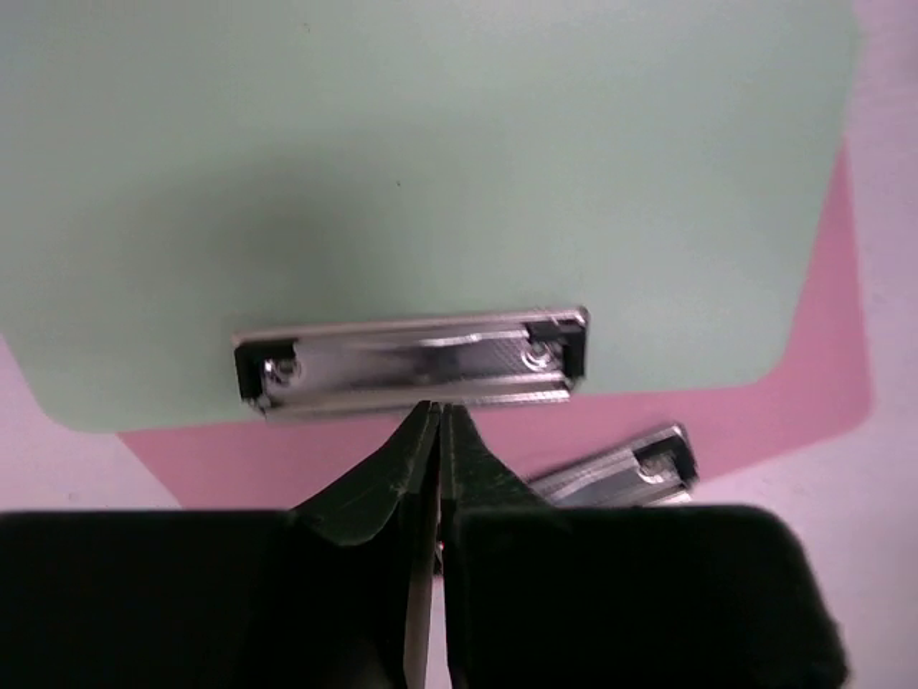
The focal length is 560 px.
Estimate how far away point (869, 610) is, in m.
0.23
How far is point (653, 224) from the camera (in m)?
0.15
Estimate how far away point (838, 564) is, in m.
0.22
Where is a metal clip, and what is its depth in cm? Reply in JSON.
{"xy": [524, 358], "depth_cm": 16.1}
